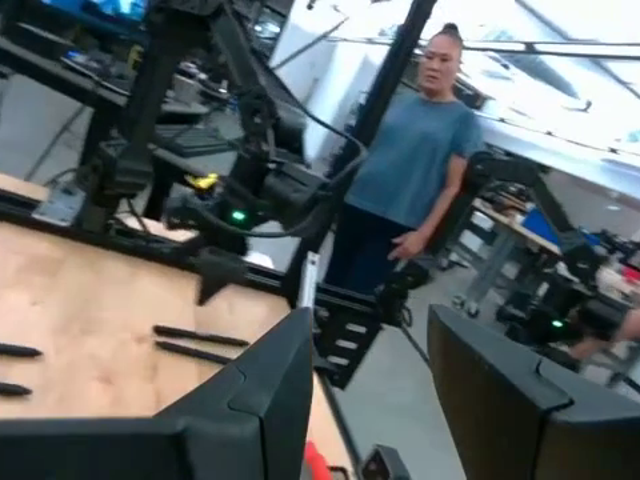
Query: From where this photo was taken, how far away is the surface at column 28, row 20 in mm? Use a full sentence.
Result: From where the picture was taken, the surface at column 28, row 20 is about 1095 mm away.
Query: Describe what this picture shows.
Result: A tilted view past dark gripper jaws shows a light wooden tabletop with dark pen-like objects, black robot arms, and a person in a blue-green top standing in a cluttered workshop.
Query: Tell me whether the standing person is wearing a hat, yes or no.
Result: No
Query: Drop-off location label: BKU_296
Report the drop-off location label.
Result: BKU_296
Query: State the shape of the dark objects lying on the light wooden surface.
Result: Long and thin, with tapered ends
